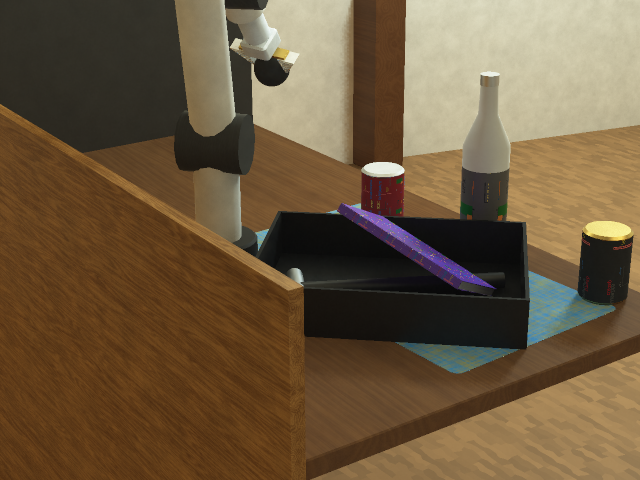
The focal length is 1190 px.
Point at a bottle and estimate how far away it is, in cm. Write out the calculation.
Pixel: (486, 159)
Edge pixels: (482, 219), (490, 72)
Span in pixels = sqrt((490 - 482)**2 + (219 - 72)**2) = 147 px
Real span ~ 23.5 cm
Distance = focal length * real span / span in pixels = 1190 * 23.5 / 147 = 190.2 cm
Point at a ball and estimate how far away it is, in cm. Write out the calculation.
Pixel: (269, 72)
Edge pixels: (256, 60), (282, 82)
Span in pixels = sqrt((282 - 256)**2 + (82 - 60)**2) = 34 px
Real span ~ 6.2 cm
Distance = focal length * real span / span in pixels = 1190 * 6.2 / 34 = 217.0 cm
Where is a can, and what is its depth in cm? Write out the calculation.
Pixel: (605, 262)
Edge pixels: (601, 304), (608, 221)
Span in pixels = sqrt((608 - 601)**2 + (304 - 221)**2) = 83 px
Real span ~ 12.6 cm
Distance = focal length * real span / span in pixels = 1190 * 12.6 / 83 = 180.7 cm
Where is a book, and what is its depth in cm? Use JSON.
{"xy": [417, 250], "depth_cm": 171.2}
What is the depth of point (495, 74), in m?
1.857
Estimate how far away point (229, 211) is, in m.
1.900
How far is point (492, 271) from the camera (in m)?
1.888
